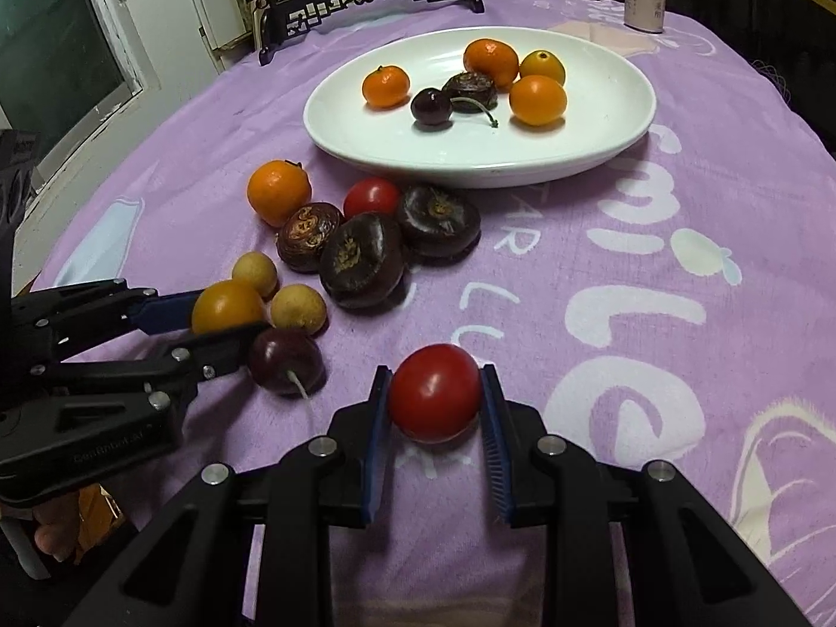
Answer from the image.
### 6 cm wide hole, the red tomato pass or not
Yep

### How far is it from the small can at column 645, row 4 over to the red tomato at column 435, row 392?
Approx. 59.0 cm

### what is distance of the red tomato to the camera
Approx. 10.0 cm

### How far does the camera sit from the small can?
Approx. 35.4 cm

